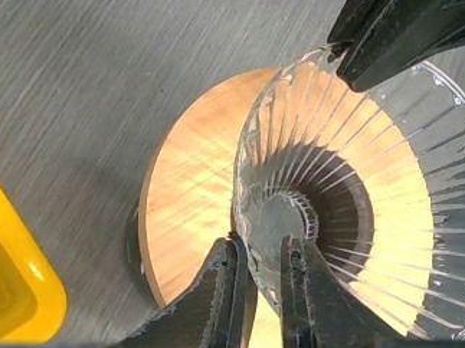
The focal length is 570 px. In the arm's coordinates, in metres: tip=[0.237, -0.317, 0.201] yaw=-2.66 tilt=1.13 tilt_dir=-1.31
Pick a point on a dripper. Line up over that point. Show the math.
Dripper: at (393, 194)
Where the gripper would land: (127, 278)
Error right in the image: about 0.066 m
Error up in the image: about 0.025 m
Image right, in the arm's axes = (cos(yaw), sin(yaw)) = (cos(-2.66), sin(-2.66)) = (-0.886, -0.463)
Image up, in the arm's axes = (-sin(yaw), cos(yaw)) = (0.463, -0.886)
Move = error right * image right + error up * image up = 0.066 * (-0.886, -0.463) + 0.025 * (0.463, -0.886) = (-0.047, -0.053) m
New position = tip + move = (0.237, -0.317) + (-0.047, -0.053) = (0.190, -0.370) m
Distance to move = sqrt((-0.047)^2 + (-0.053)^2) = 0.071 m
Lined up to begin with (within 0.02 m)? 0.071 >= 0.02, so no
